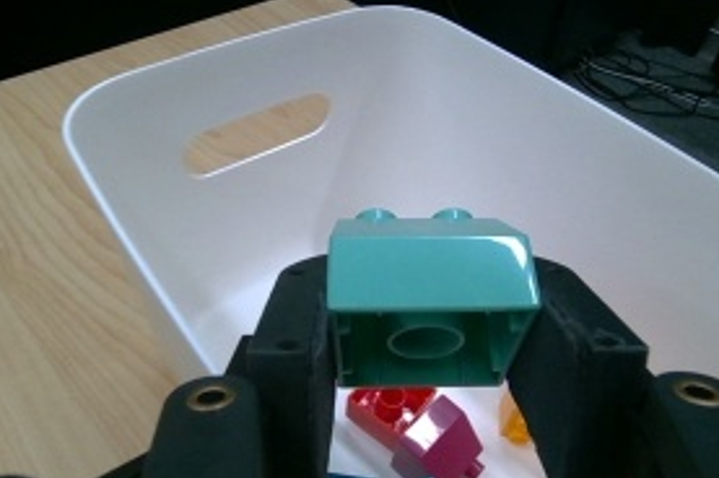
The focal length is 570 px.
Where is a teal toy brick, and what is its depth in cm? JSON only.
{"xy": [432, 279], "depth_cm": 8.6}
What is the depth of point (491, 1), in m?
1.485
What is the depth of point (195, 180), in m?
0.268
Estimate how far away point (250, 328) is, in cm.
31.7
